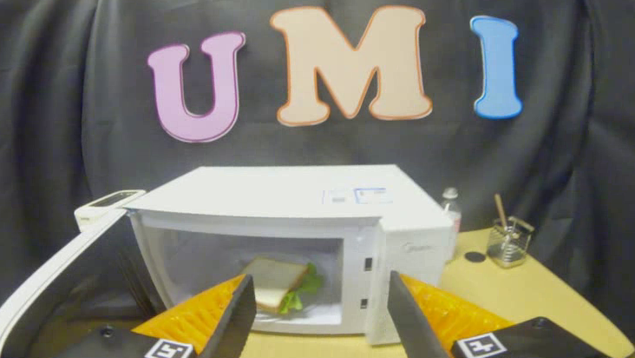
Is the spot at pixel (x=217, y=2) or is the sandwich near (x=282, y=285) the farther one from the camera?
spot at pixel (x=217, y=2)

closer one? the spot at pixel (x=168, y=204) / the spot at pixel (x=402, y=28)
spot at pixel (x=168, y=204)

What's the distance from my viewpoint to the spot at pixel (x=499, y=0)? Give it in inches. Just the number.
19.2

